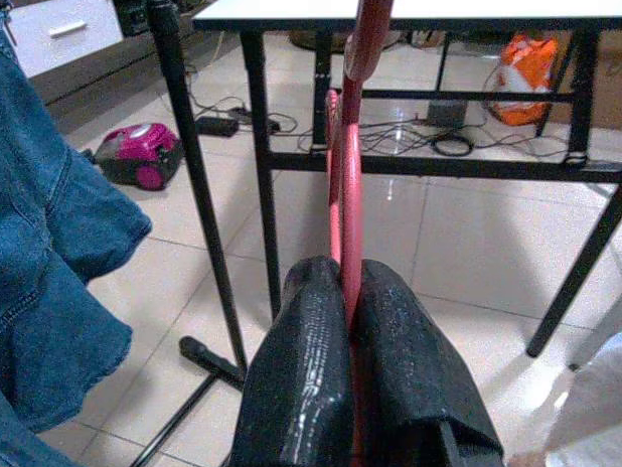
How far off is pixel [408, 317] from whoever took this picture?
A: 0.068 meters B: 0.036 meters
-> A: 0.068 meters
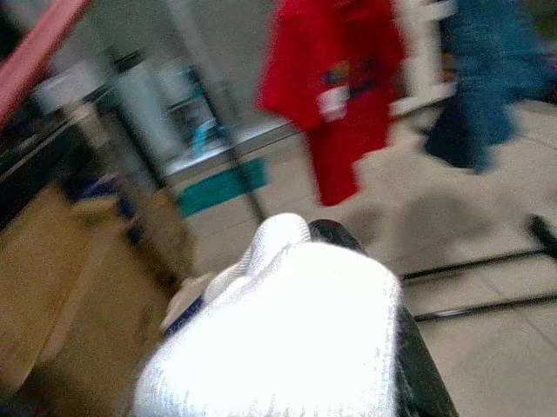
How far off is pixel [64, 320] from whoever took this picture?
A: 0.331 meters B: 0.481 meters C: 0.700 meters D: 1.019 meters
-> C: 0.700 meters
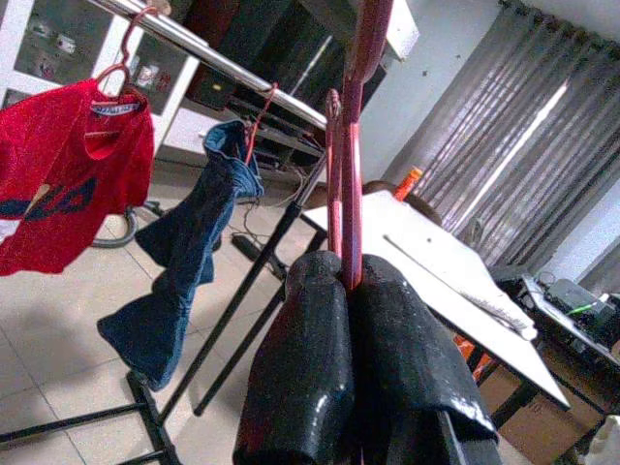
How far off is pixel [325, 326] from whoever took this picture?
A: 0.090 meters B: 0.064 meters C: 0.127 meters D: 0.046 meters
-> B: 0.064 meters
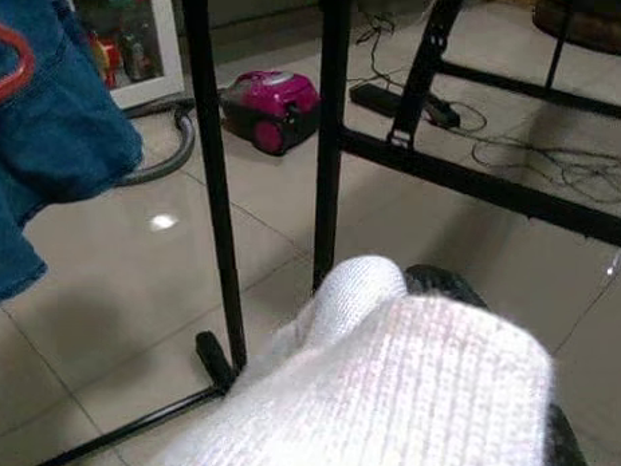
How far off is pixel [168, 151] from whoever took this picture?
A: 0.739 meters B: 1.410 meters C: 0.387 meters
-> B: 1.410 meters
